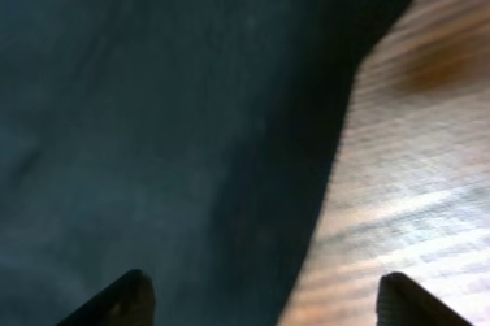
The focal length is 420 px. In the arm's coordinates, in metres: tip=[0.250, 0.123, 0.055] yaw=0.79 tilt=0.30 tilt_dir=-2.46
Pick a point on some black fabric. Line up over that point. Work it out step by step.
Black fabric: pixel (107, 51)
Going straight down, the gripper lands at: (317, 171)
Gap right in the picture ≈ -0.083 m
Gap up in the picture ≈ 0.039 m
Picture right, in the arm's axes = (cos(yaw), sin(yaw)) = (cos(0.79), sin(0.79)) = (0.704, 0.710)
Picture up, in the arm's axes = (-sin(yaw), cos(yaw)) = (-0.710, 0.704)
Move = gap right × picture right + gap up × picture up = -0.083 × (0.704, 0.710) + 0.039 × (-0.710, 0.704) = (-0.086, -0.031) m
Target = tip + move = (0.250, 0.123) + (-0.086, -0.031) = (0.164, 0.092) m
Distance to move = √((-0.086)² + (-0.031)²) = 0.091 m
Lined up to begin with (within 0.02 m)? 0.091 ≥ 0.02, so no
